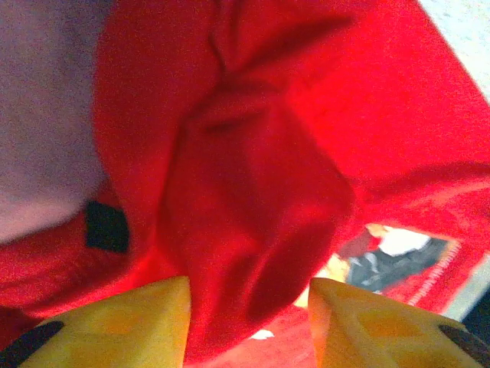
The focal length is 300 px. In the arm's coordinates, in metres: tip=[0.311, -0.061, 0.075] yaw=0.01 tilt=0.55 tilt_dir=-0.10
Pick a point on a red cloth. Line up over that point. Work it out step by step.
Red cloth: pixel (266, 128)
Going straight down, the gripper lands at: (213, 244)
Gap right in the image: about 0.033 m
Gap up in the image: about 0.035 m
Image right, in the arm's axes = (cos(yaw), sin(yaw)) = (cos(0.01), sin(0.01)) = (1.000, 0.010)
Image up, in the arm's axes = (-sin(yaw), cos(yaw)) = (-0.010, 1.000)
Move = gap right * image right + gap up * image up = 0.033 * (1.000, 0.010) + 0.035 * (-0.010, 1.000) = (0.033, 0.035) m
Goal = tip + move = (0.311, -0.061) + (0.033, 0.035) = (0.344, -0.026) m
Length of the move = sqrt(0.033^2 + 0.035^2) = 0.048 m
Lined up before the move (within 0.02 m)? 0.048 >= 0.02, so no
